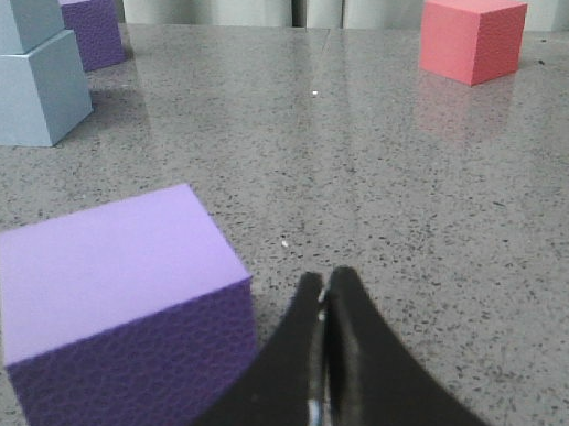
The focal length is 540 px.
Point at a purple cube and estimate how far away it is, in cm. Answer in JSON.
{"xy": [126, 303], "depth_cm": 14.3}
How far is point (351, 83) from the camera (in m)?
0.456
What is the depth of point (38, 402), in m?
0.133
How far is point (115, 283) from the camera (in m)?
0.150
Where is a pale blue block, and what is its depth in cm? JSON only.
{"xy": [33, 94], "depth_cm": 33.9}
